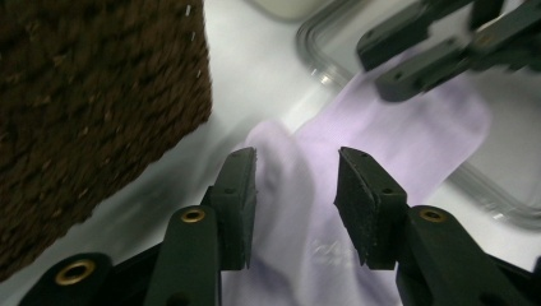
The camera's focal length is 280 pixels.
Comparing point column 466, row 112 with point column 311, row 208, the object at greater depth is point column 466, row 112.
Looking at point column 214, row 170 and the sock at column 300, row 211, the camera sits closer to the sock at column 300, row 211.
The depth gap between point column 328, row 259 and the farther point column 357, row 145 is fifty millimetres.
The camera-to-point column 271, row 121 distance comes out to one hundred sixty-five millimetres.
